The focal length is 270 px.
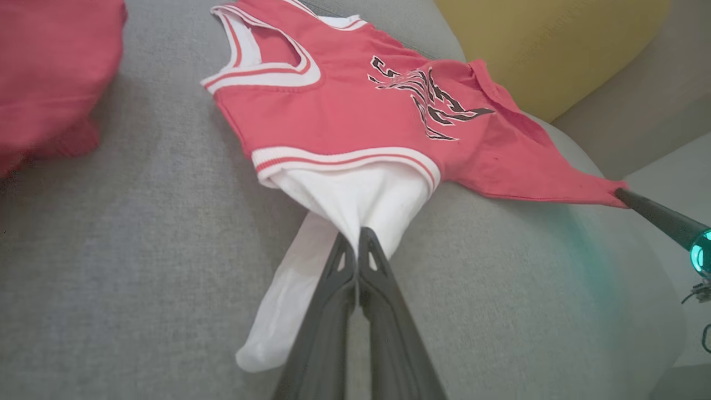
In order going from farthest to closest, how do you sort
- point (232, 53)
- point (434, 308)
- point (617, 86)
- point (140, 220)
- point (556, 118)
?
1. point (556, 118)
2. point (617, 86)
3. point (232, 53)
4. point (434, 308)
5. point (140, 220)

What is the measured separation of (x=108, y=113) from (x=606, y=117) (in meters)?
0.94

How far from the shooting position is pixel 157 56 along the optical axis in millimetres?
171

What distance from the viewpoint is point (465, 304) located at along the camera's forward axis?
192mm

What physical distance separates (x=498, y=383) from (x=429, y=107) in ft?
0.76

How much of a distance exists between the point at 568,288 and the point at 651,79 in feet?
2.20

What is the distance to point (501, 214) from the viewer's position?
0.27 meters

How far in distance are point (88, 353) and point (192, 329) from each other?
0.04 m

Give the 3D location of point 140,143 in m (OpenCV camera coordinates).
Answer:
(-0.112, -0.036, 0.138)

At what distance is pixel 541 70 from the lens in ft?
1.95

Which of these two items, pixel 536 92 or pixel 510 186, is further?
pixel 536 92

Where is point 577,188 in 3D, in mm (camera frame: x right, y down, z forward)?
(230, -24, 275)

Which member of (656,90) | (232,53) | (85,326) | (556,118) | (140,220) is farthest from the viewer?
(556,118)

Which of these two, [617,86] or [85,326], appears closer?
[85,326]

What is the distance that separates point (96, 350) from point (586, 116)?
96.8 centimetres

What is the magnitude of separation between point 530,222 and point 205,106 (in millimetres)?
316

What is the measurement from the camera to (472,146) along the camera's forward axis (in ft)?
0.84

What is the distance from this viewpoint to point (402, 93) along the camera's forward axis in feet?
0.72

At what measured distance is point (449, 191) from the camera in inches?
9.59

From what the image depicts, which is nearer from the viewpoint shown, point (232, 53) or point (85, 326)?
point (85, 326)

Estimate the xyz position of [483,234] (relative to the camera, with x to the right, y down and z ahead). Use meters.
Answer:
(0.113, 0.020, 0.239)

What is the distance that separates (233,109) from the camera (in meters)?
0.14

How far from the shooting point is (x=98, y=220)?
114 millimetres
